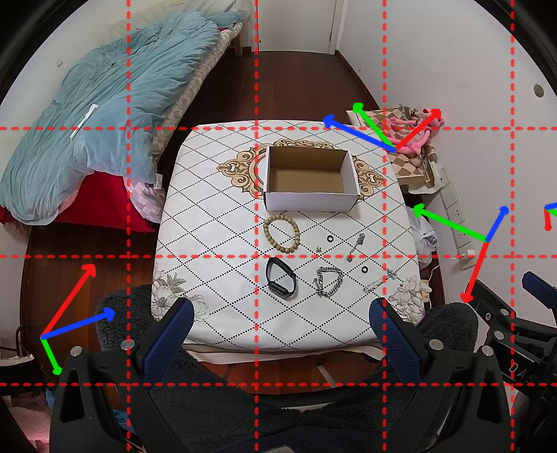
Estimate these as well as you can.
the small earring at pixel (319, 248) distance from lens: 0.408 m
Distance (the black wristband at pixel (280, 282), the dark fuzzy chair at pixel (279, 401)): 0.248 m
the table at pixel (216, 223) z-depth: 0.425 m
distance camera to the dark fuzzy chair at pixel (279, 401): 0.333 m
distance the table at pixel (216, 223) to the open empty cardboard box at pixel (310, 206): 0.194 m
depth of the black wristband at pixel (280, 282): 0.383 m
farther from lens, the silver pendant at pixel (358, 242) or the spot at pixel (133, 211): the spot at pixel (133, 211)
